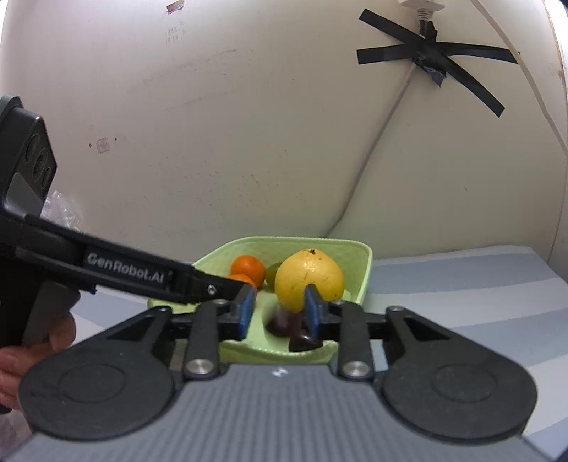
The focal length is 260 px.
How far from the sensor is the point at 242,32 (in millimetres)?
269

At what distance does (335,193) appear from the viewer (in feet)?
1.09

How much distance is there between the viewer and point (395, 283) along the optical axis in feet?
0.92

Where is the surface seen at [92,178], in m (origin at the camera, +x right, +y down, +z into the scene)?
(-0.363, -0.097, 0.424)

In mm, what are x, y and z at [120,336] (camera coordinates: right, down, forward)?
(-49, 34, 68)

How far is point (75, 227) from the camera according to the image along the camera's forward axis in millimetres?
441

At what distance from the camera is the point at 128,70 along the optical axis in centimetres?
32.0

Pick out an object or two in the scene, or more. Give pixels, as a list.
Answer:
- dark purple round fruit (282, 321)

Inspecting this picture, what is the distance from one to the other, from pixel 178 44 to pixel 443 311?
466 millimetres

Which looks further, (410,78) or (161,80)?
(161,80)

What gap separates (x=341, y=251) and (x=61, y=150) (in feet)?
1.94

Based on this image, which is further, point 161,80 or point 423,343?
point 161,80

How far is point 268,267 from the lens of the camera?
0.33m

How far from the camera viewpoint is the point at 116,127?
0.37 m

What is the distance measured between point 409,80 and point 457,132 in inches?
3.47

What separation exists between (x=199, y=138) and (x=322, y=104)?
0.17m

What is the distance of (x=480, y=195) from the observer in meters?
0.28
